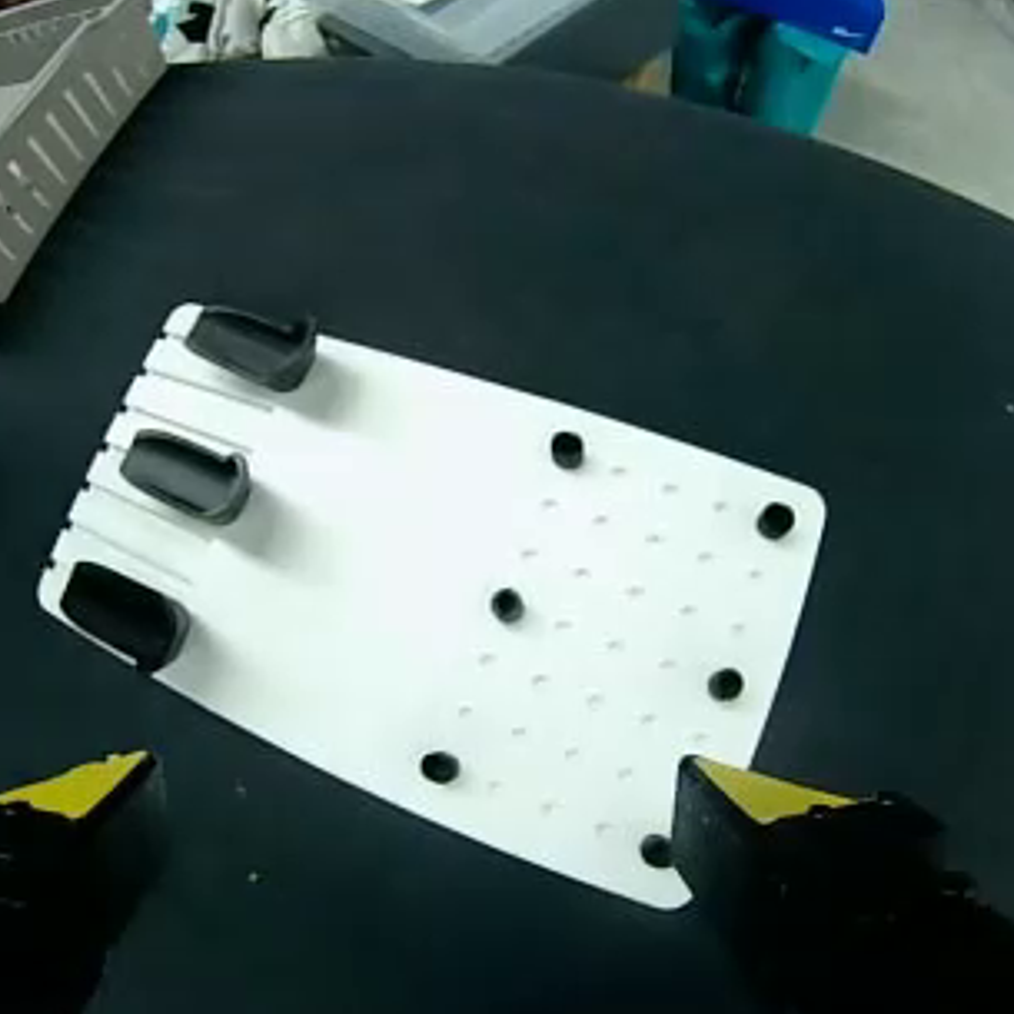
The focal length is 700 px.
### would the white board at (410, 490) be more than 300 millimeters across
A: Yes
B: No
B

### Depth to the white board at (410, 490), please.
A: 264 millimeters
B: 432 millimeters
A

